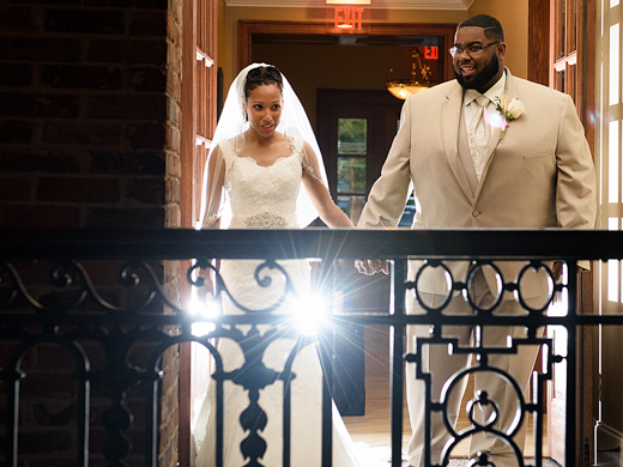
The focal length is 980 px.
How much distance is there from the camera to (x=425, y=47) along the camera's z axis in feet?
37.5

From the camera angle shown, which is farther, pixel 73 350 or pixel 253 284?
pixel 253 284

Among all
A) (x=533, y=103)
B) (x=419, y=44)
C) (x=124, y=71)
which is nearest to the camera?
(x=124, y=71)

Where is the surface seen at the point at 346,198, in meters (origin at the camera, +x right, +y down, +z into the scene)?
(0.51, -0.50, 13.91)

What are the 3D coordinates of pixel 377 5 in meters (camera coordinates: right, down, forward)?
(0.74, -2.55, 10.87)

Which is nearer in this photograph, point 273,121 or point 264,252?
point 264,252

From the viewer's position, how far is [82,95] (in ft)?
9.21

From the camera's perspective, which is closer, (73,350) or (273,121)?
(73,350)

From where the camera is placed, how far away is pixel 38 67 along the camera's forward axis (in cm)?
282

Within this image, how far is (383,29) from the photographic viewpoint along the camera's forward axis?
1074 centimetres

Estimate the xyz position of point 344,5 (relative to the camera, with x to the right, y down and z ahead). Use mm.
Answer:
(345, -2380, 10161)

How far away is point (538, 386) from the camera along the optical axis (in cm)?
188

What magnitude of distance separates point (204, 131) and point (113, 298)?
1951 mm

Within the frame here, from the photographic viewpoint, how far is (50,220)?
2.83 metres

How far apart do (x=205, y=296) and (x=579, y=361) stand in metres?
1.78

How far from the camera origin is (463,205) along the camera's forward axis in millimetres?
3871

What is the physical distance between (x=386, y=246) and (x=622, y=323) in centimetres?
48

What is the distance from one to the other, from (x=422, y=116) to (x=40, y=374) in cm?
188

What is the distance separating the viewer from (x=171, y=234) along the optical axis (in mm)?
1900

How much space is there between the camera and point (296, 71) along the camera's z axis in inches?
543

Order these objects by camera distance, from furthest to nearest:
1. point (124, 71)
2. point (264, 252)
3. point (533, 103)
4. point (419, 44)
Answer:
point (419, 44) → point (533, 103) → point (124, 71) → point (264, 252)

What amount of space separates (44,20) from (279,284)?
1972 mm

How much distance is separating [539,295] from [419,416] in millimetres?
750
